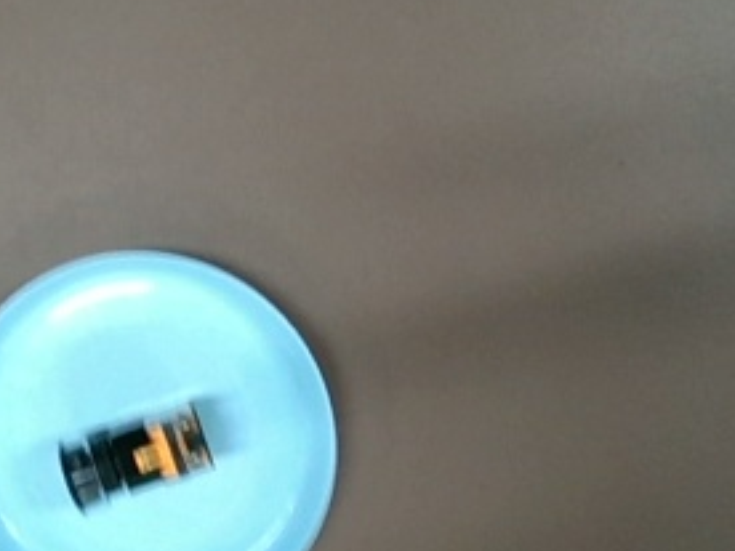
distance from camera to the spot at x=600, y=320?
A. 0.510 m
B. 0.258 m
C. 1.008 m

A.

What distance separates the spot at x=211, y=91 from the camera?
A. 0.102 m
B. 0.222 m
C. 0.485 m

C.

Estimate the distance from the camera to the spot at x=62, y=350.
A. 0.341 m
B. 0.679 m
C. 0.481 m
D. 0.957 m

C.

